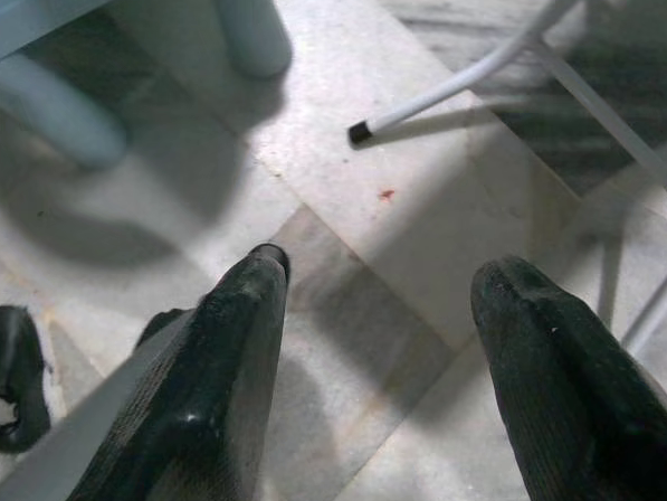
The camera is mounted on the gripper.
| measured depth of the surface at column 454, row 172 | 66.0 cm |
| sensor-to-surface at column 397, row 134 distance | 65.9 cm |
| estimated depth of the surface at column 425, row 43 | 66.6 cm |
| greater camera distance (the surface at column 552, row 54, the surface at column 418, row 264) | the surface at column 418, row 264 |
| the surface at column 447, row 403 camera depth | 64.4 cm |
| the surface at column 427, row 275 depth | 65.2 cm |
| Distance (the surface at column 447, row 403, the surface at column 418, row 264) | 20.5 cm |
